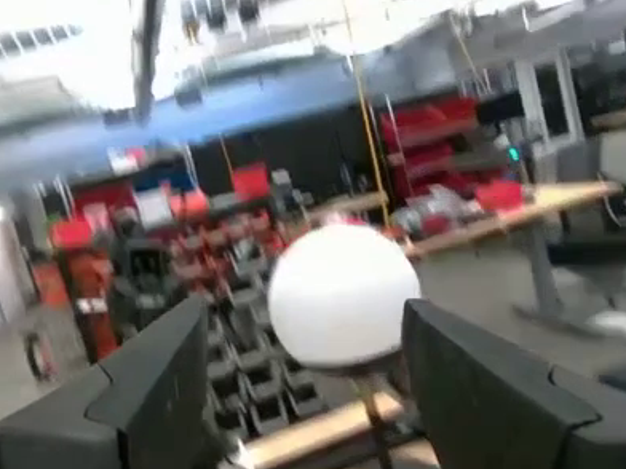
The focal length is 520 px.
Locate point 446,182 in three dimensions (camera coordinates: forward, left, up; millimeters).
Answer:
(5122, -1259, 500)

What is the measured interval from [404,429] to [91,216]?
1.95 metres

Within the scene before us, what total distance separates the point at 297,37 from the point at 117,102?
1.80 m

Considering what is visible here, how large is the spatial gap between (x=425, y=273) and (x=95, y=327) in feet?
10.61

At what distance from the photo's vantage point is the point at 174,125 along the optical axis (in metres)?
4.74

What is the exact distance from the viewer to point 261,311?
242.6 cm

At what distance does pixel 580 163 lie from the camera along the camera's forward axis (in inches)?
132.89

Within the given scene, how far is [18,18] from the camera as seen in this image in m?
3.64

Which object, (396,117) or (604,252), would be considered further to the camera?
(396,117)

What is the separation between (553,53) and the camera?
212.73 inches

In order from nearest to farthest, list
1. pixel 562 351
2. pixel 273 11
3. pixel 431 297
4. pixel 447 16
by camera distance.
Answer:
1. pixel 562 351
2. pixel 431 297
3. pixel 273 11
4. pixel 447 16

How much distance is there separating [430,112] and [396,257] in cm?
462.4

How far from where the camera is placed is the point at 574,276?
11.561 ft

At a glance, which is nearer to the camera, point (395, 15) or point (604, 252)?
point (604, 252)

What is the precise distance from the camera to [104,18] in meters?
3.91

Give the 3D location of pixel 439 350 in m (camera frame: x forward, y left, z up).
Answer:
(0.091, -0.021, -0.020)

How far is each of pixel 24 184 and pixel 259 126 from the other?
2300 millimetres

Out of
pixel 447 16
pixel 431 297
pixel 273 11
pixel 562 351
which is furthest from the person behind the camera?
pixel 447 16

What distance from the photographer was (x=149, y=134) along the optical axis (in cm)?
472.8

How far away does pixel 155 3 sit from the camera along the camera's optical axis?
8.639ft

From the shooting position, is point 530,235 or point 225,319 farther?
point 530,235

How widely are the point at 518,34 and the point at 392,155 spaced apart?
1.81 metres

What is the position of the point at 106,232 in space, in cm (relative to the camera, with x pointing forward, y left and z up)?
(231.3, 96.8, 1.1)
